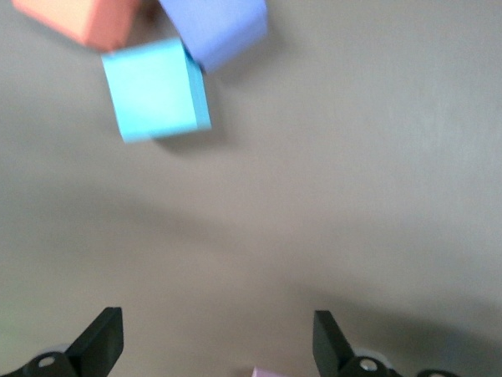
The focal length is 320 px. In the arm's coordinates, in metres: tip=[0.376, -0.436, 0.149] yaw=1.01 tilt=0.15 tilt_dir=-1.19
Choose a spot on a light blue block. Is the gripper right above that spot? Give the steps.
Light blue block: at (157, 91)
Where the gripper would land: (242, 234)
Error right in the picture ≈ -0.055 m
Error up in the picture ≈ 0.127 m
Picture right, in the arm's axes = (cos(yaw), sin(yaw)) = (cos(1.01), sin(1.01)) = (0.532, 0.847)
Picture up, in the arm's axes = (-sin(yaw), cos(yaw)) = (-0.847, 0.532)
Move = error right × picture right + error up × picture up = -0.055 × (0.532, 0.847) + 0.127 × (-0.847, 0.532) = (-0.137, 0.021) m
Target = tip + move = (0.376, -0.436) + (-0.137, 0.021) = (0.239, -0.415) m
Distance to move = √((-0.137)² + 0.021²) = 0.139 m
Lined up (within 0.02 m)? 0.139 ≥ 0.02, so no
